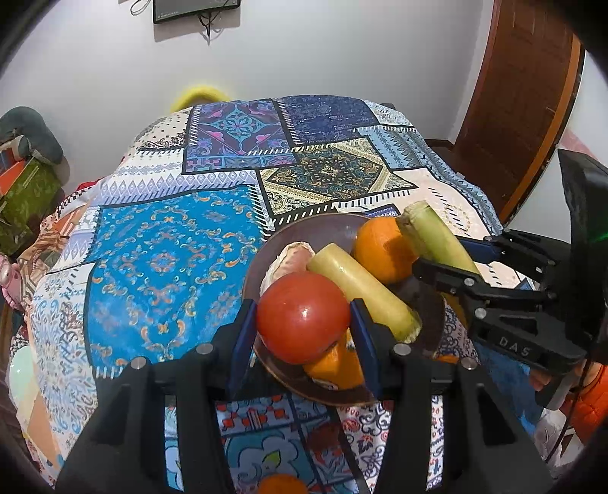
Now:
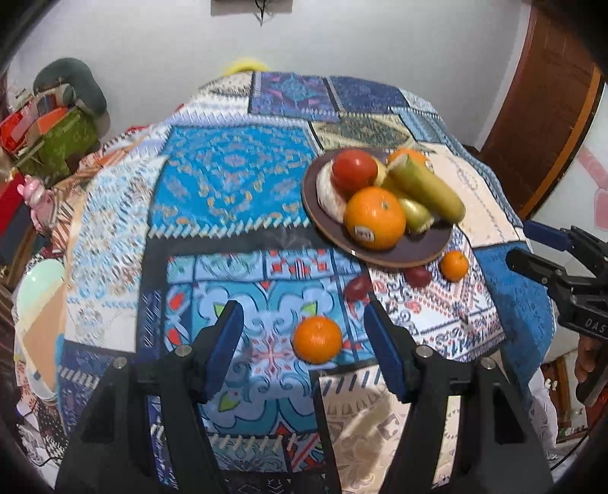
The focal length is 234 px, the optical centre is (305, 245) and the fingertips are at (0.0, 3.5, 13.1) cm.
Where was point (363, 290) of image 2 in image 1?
[331, 434]
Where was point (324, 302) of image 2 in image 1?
[287, 451]
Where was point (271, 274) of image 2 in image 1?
[223, 431]
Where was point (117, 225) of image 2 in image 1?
[64, 364]
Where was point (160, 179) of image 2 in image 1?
[87, 305]
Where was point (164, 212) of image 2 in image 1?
[100, 351]
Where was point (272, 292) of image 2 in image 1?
[228, 449]
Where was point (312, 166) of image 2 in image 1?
[256, 260]
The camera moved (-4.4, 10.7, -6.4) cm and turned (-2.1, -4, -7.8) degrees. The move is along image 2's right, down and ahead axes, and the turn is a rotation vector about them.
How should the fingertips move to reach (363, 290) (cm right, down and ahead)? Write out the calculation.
Same point in image 1: (331, 434)
Lens distortion: too large to triangulate
Depth ~ 20.0 cm
Right of the camera ~ 5.2 cm
Down from the camera ~ 4.0 cm
From the fingertips = (right, down, depth) - fingertips = (5.2, 4.0, 20.0) - (0.0, 3.5, 13.1) = (5.2, 0.5, 6.9) cm
Between the fingers? no
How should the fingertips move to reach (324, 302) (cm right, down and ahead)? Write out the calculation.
Same point in image 1: (287, 451)
Lens distortion: too large to triangulate
Depth ~ 20.1 cm
Right of the camera ~ 1.7 cm
Down from the camera ~ 5.1 cm
From the fingertips = (right, down, depth) - fingertips = (1.7, 5.1, 20.1) - (0.0, 3.5, 13.1) = (1.7, 1.6, 7.0) cm
Between the fingers? no
